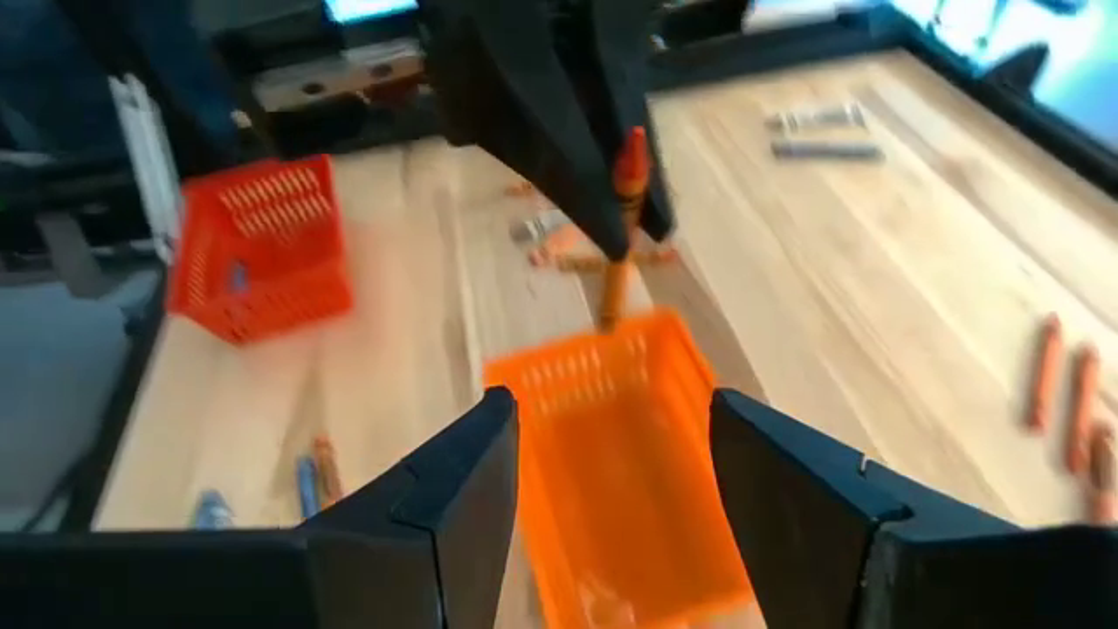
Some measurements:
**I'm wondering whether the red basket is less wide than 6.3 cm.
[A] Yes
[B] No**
B

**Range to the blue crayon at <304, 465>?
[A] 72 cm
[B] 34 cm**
B

